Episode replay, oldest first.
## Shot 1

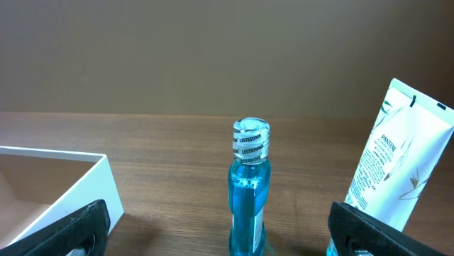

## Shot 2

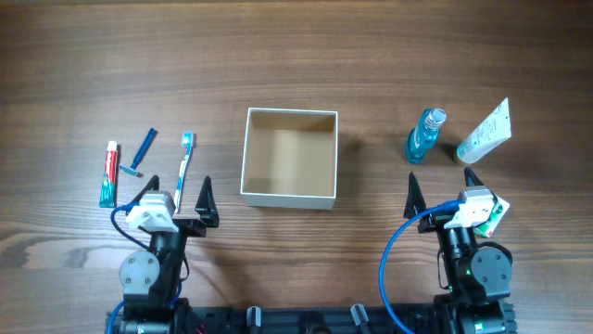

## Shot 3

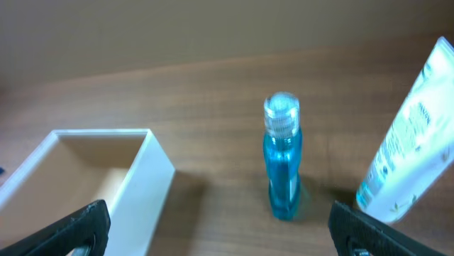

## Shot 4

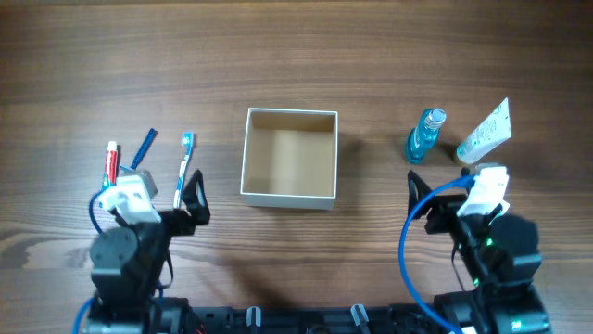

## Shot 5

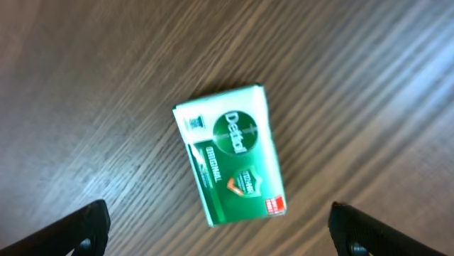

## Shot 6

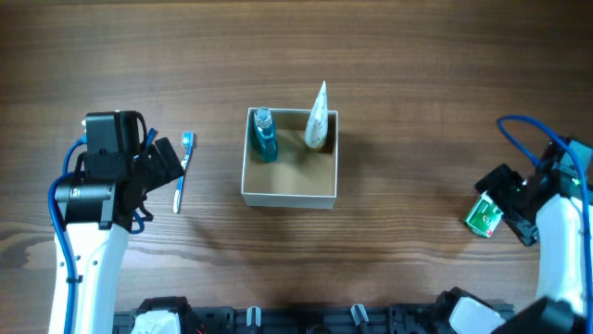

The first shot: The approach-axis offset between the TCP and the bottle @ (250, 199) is eighty millimetres.
